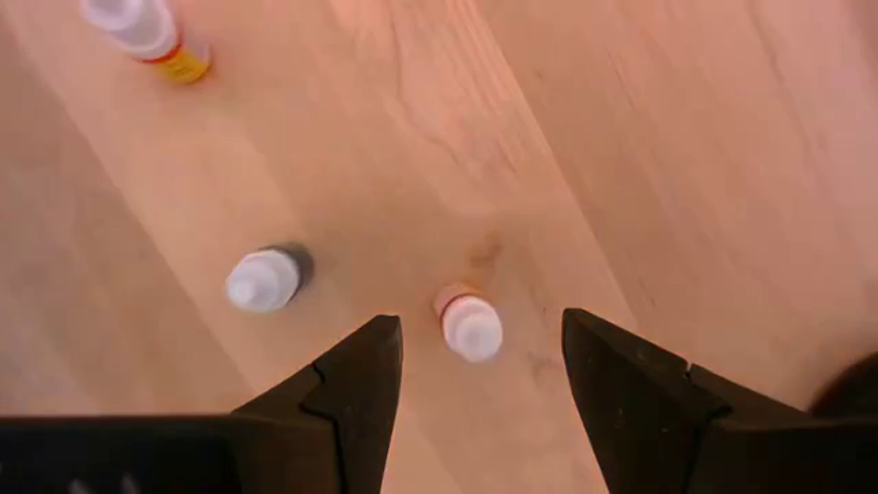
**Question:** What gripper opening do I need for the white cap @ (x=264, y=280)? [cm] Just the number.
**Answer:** 2.0

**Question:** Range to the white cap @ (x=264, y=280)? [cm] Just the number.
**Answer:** 12.4

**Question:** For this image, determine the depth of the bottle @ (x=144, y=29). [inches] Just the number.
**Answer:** 4.4

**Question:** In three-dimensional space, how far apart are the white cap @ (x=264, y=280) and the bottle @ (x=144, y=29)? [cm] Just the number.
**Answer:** 7.1

